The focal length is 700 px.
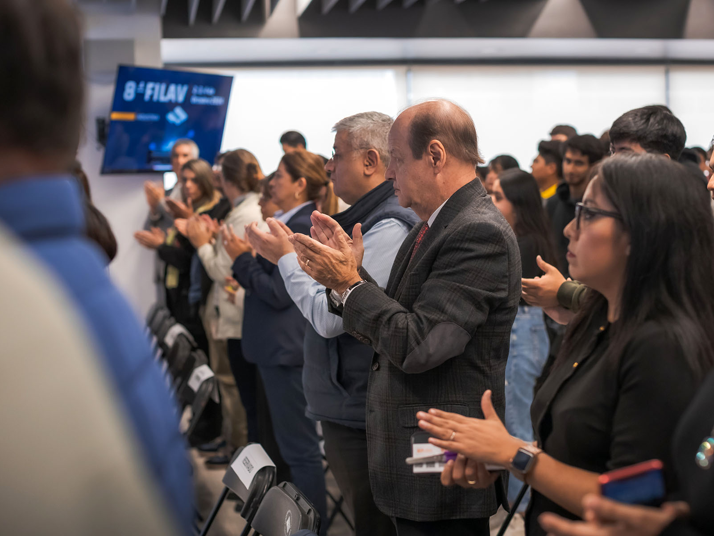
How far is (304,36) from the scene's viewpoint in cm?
717

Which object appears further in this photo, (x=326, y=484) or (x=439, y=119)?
(x=326, y=484)

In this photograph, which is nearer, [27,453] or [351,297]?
[27,453]

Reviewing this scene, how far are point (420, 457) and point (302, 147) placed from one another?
3711 millimetres

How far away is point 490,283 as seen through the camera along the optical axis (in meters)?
1.60

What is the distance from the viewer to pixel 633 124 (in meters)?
2.26

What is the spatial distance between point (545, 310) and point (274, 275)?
132 cm

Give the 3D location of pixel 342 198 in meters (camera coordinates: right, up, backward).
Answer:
(-0.05, 0.23, -2.30)

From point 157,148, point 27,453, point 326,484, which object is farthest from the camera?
point 157,148

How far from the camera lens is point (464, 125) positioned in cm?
174

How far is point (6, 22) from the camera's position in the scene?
0.52 meters

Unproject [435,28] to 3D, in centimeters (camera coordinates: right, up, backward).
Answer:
(82, 250, -730)

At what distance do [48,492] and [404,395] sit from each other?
4.05 ft

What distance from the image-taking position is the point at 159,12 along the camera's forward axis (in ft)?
19.6

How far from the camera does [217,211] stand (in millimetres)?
4634

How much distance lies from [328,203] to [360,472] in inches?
61.7

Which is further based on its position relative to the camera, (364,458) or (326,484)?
(326,484)

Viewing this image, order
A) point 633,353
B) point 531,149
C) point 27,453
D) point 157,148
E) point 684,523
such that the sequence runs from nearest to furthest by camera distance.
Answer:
point 27,453, point 684,523, point 633,353, point 157,148, point 531,149

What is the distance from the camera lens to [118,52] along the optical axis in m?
5.98

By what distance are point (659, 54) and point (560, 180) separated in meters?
5.29

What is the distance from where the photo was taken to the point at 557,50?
8.41m

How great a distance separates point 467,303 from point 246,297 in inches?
70.3

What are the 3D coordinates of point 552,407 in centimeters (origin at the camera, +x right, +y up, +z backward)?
(36, -25, -127)
